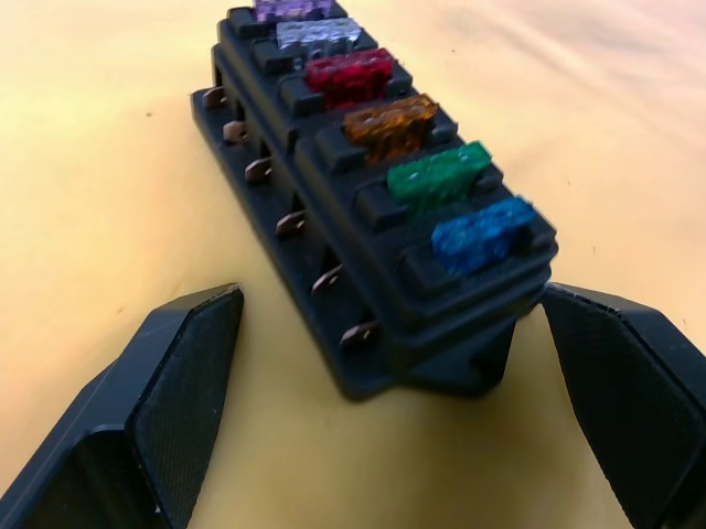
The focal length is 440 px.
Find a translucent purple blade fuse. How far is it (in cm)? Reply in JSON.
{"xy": [474, 241], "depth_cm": 7.6}
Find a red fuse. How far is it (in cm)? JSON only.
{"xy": [349, 79], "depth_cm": 10.0}
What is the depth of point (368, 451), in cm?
8.7
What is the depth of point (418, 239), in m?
0.082
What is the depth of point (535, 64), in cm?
18.2
